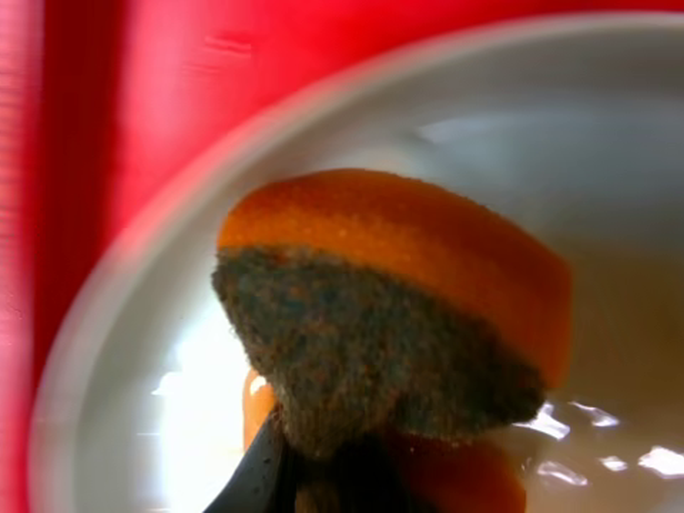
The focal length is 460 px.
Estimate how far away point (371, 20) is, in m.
0.078
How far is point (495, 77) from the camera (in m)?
0.077
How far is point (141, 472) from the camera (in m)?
0.104
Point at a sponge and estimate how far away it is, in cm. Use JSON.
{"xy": [396, 299], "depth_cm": 8.2}
